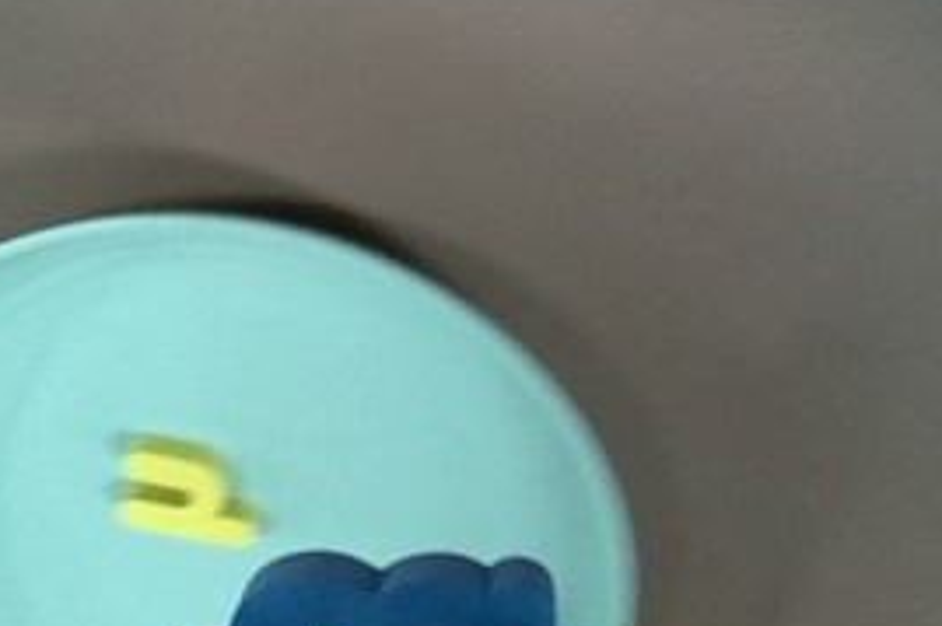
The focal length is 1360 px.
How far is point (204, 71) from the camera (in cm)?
29.8
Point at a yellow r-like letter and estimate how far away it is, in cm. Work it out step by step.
Pixel: (183, 501)
Edge pixels: (122, 476), (242, 502)
Apparent size = sqrt((242 - 122)**2 + (502 - 476)**2) = 123 px
Real size ~ 3.0 cm
Depth = focal length * real size / apparent size = 1360 * 3.0 / 123 = 33.2 cm
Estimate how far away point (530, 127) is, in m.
0.301
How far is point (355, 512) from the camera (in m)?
0.343
